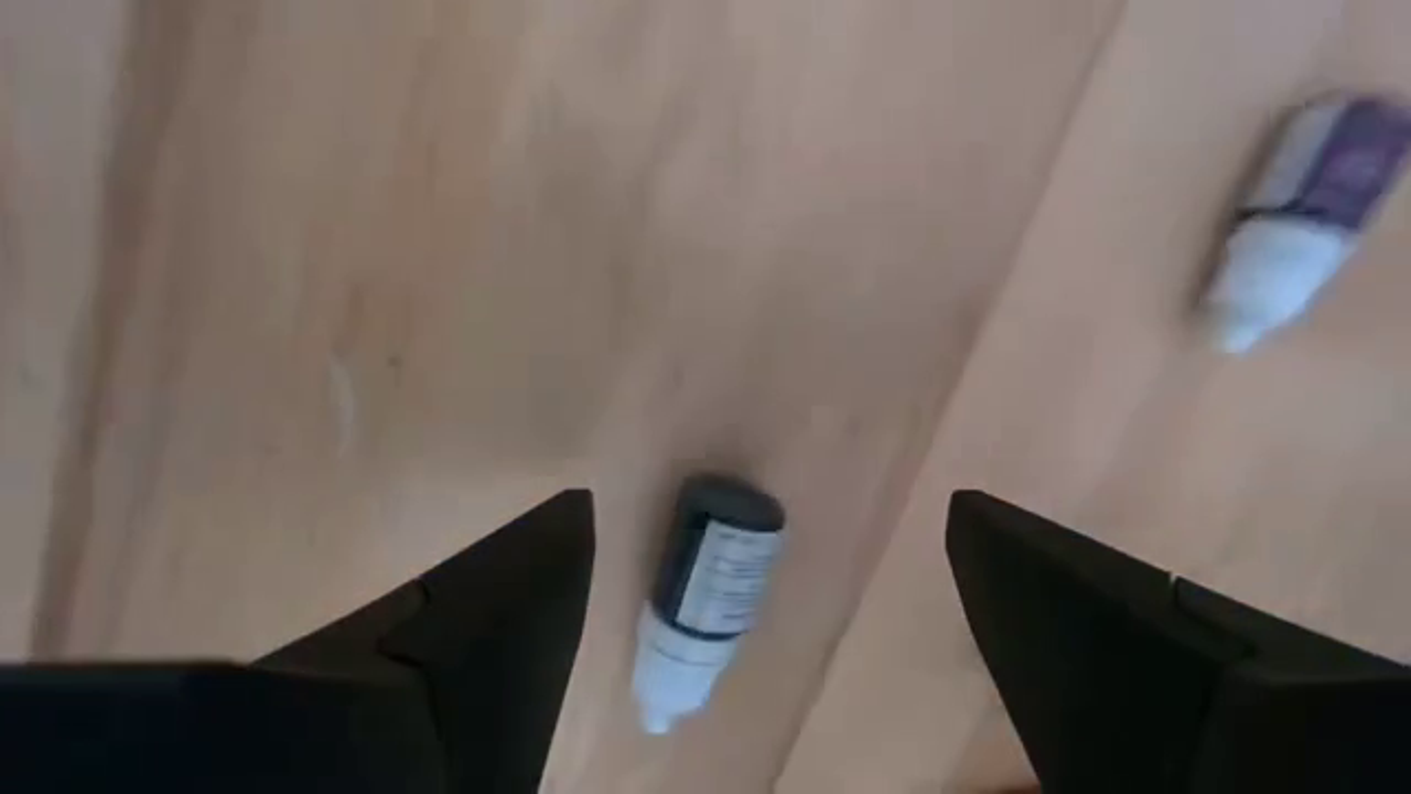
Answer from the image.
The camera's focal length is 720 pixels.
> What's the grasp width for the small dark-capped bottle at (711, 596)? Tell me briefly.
Approximately 0.8 inches.
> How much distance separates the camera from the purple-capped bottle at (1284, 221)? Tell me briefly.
Roughly 5.2 inches from the viewpoint.
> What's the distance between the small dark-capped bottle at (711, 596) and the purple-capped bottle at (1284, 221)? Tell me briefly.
~5.0 inches
